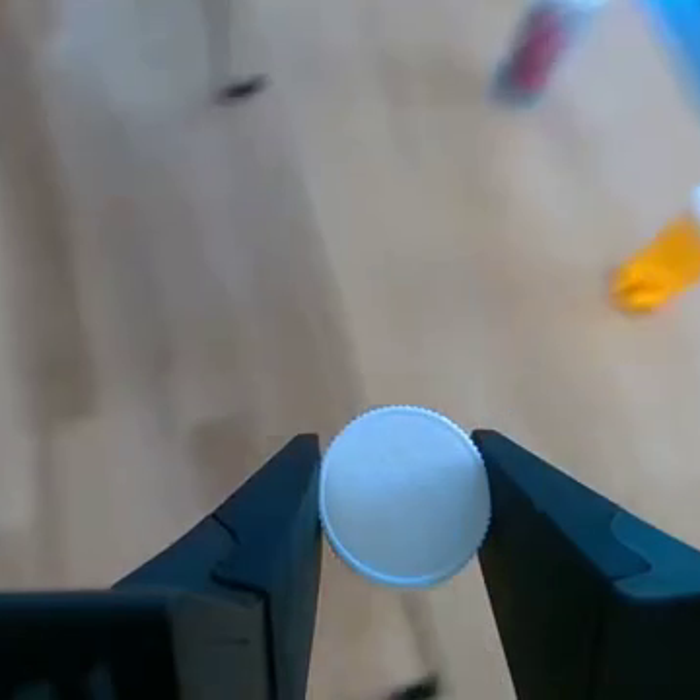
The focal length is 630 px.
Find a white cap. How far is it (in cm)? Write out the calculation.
Position in the image: (403, 479)
Opposite edges: (404, 407), (404, 586)
Apparent size = 586 − 407 = 179 px
True size ≈ 2.6 cm
Depth = focal length × true size / apparent size = 630 × 2.6 / 179 = 9.2 cm
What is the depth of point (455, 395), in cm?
23.4
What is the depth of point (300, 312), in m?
0.397
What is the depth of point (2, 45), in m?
0.431
